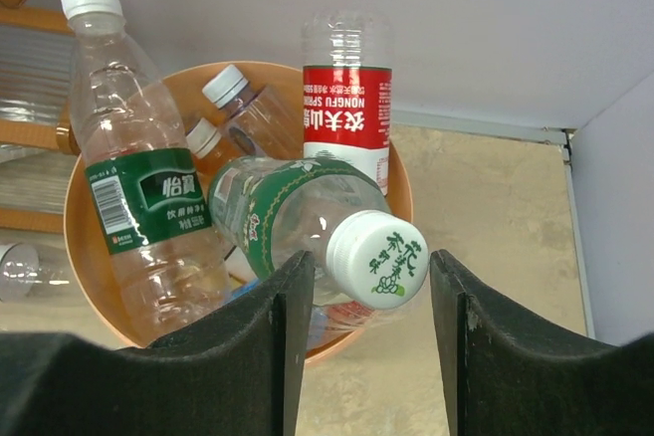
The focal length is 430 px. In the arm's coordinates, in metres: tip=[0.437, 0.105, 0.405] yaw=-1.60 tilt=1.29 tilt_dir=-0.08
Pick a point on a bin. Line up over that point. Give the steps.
Bin: at (81, 226)
Spot straight below the gripper: (372, 257)
Gap right in the image ≈ -0.170 m
Gap up in the image ≈ 0.056 m
Image right, in the arm's axes = (cos(yaw), sin(yaw)) = (cos(-1.60), sin(-1.60)) = (-0.029, -1.000)
Image up, in the arm's axes = (-sin(yaw), cos(yaw)) = (1.000, -0.029)
Move = gap right × image right + gap up × image up = -0.170 × (-0.029, -1.000) + 0.056 × (1.000, -0.029) = (0.061, 0.168) m
New position = tip + move = (0.437, 0.105) + (0.061, 0.168) = (0.498, 0.273) m
Length of the move = √(0.061² + 0.168²) = 0.179 m
Lined up to begin with (within 0.02 m)? 0.179 ≥ 0.02, so no
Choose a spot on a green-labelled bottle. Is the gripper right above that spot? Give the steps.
Green-labelled bottle: at (285, 206)
Spot straight below the gripper: (372, 257)
Gap right in the image ≈ -0.032 m
Gap up in the image ≈ 0.021 m
Image right, in the arm's axes = (cos(yaw), sin(yaw)) = (cos(-1.60), sin(-1.60)) = (-0.029, -1.000)
Image up, in the arm's axes = (-sin(yaw), cos(yaw)) = (1.000, -0.029)
Move = gap right × image right + gap up × image up = -0.032 × (-0.029, -1.000) + 0.021 × (1.000, -0.029) = (0.022, 0.031) m
New position = tip + move = (0.437, 0.105) + (0.022, 0.031) = (0.459, 0.136) m
Length of the move = √(0.022² + 0.031²) = 0.038 m
Lined up (within 0.02 m)? 0.038 ≥ 0.02, so no
